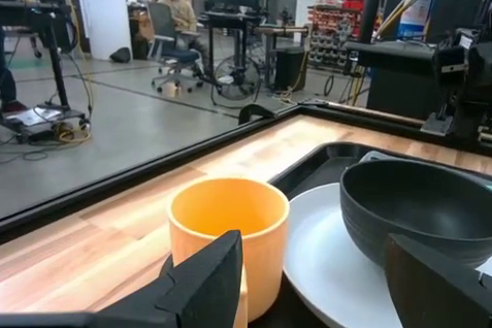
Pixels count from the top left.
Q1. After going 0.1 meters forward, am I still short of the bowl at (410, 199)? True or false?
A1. true

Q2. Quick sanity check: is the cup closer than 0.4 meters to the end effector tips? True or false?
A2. true

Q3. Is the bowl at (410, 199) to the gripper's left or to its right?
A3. right

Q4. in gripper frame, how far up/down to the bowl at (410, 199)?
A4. down by 0.079 meters

